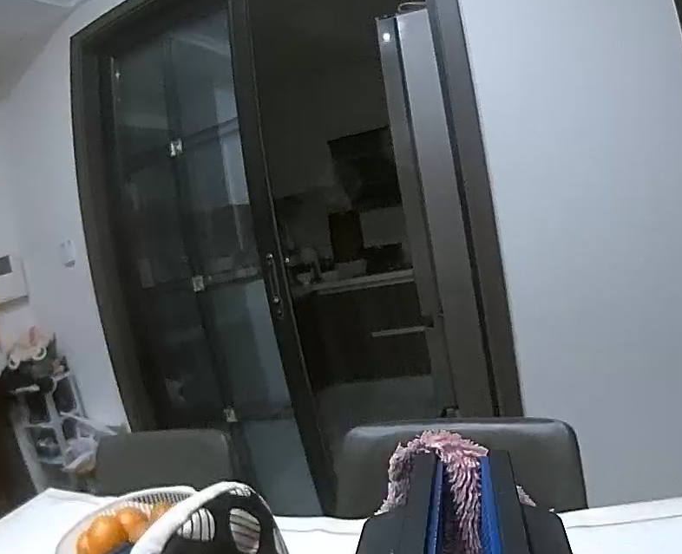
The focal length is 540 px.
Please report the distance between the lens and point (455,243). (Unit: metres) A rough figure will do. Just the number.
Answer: 1.5
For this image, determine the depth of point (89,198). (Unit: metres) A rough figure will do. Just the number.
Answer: 1.9
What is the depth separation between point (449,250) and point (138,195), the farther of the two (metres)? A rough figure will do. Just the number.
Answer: 0.4
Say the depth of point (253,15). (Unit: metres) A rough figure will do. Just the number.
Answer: 1.8
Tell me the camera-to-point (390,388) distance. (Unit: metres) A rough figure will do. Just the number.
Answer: 3.4
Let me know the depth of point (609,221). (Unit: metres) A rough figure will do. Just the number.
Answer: 1.2
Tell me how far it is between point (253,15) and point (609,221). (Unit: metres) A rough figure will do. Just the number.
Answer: 1.4
